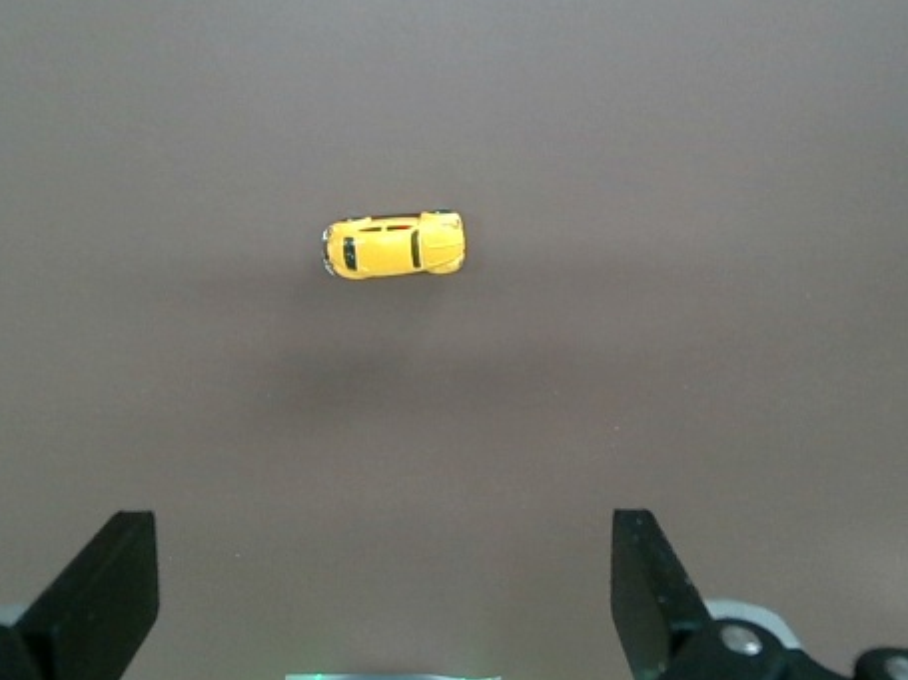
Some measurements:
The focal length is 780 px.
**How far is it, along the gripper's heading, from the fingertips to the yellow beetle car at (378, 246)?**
42.0 centimetres.

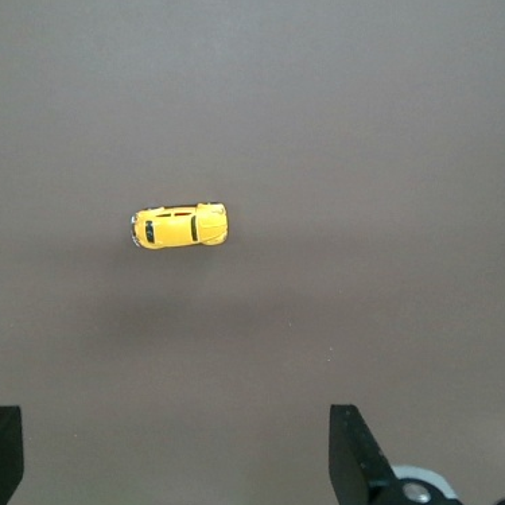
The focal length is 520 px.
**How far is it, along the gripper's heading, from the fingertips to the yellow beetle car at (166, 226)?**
42.0 centimetres.

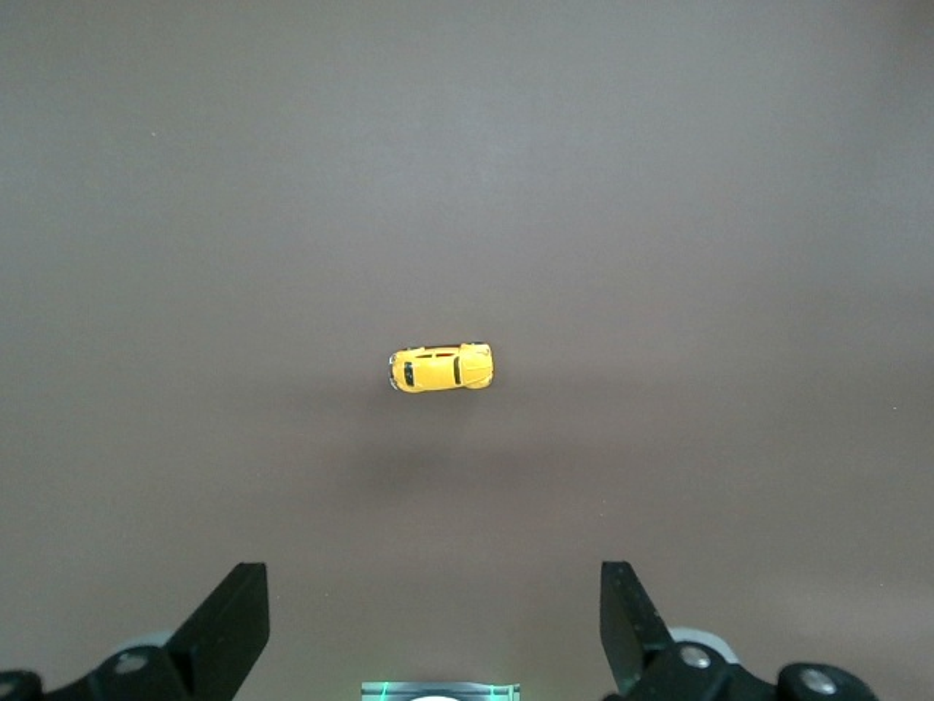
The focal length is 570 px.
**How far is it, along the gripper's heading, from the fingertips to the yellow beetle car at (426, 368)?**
42.0 centimetres.

